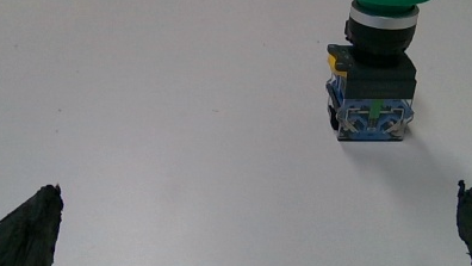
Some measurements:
Of the two sideways gaps around the green-capped switch at (379, 57), is the gap to the left border the smaller one?
[A] no [B] yes
Answer: A
In a horizontally flipped, selfie-style version of this photo, is the green-capped switch at (379, 57) on the right or left?
[A] left [B] right
Answer: A
